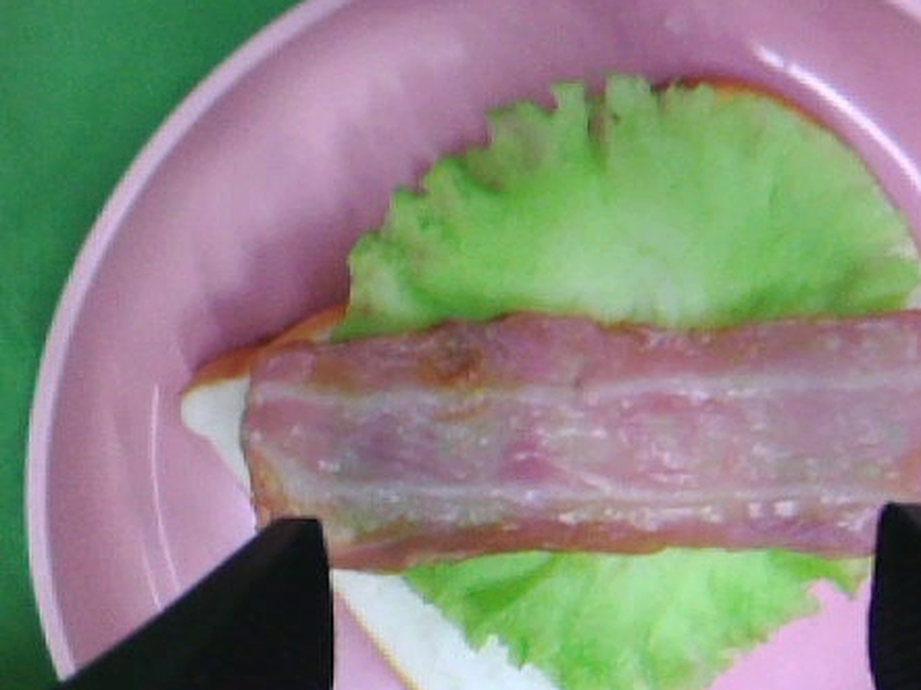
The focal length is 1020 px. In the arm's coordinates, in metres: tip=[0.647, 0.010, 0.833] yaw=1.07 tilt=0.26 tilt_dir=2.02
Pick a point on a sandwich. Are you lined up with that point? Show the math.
Sandwich: at (621, 390)
Going straight down, the gripper lands at: (532, 431)
Gap right in the picture ≈ 0.016 m
Gap up in the picture ≈ 0.006 m
Picture right, in the arm's axes = (cos(yaw), sin(yaw)) = (cos(1.07), sin(1.07)) = (0.480, 0.877)
Picture up, in the arm's axes = (-sin(yaw), cos(yaw)) = (-0.877, 0.480)
Move = gap right × picture right + gap up × picture up = 0.016 × (0.480, 0.877) + 0.006 × (-0.877, 0.480) = (0.002, 0.017) m
Goal = tip + move = (0.647, 0.010) + (0.002, 0.017) = (0.649, 0.027) m
Length of the move = √(0.002² + 0.017²) = 0.017 m
Lined up (within 0.02 m)? 0.017 < 0.02, so yes
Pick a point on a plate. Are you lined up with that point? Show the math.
Plate: at (228, 228)
Going straight down, the gripper lands at: (532, 431)
Gap right in the picture ≈ -0.055 m
Gap up in the picture ≈ 0.034 m
Picture right, in the arm's axes = (cos(yaw), sin(yaw)) = (cos(1.07), sin(1.07)) = (0.480, 0.877)
Picture up, in the arm's axes = (-sin(yaw), cos(yaw)) = (-0.877, 0.480)
Move = gap right × picture right + gap up × picture up = -0.055 × (0.480, 0.877) + 0.034 × (-0.877, 0.480) = (-0.056, -0.032) m
Goal = tip + move = (0.647, 0.010) + (-0.056, -0.032) = (0.591, -0.022) m
Length of the move = √((-0.056)² + (-0.032)²) = 0.064 m
Lined up (within 0.02 m)? 0.064 ≥ 0.02, so no
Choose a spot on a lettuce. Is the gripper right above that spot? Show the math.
Lettuce: at (686, 203)
Going straight down, the gripper lands at: (532, 431)
Gap right in the picture ≈ 0.028 m
Gap up in the picture ≈ 0.041 m
Picture right, in the arm's axes = (cos(yaw), sin(yaw)) = (cos(1.07), sin(1.07)) = (0.480, 0.877)
Picture up, in the arm's axes = (-sin(yaw), cos(yaw)) = (-0.877, 0.480)
Move = gap right × picture right + gap up × picture up = 0.028 × (0.480, 0.877) + 0.041 × (-0.877, 0.480) = (-0.023, 0.044) m
Goal = tip + move = (0.647, 0.010) + (-0.023, 0.044) = (0.624, 0.054) m
Length of the move = √((-0.023)² + 0.044²) = 0.050 m
Lined up (within 0.02 m)? 0.050 ≥ 0.02, so no
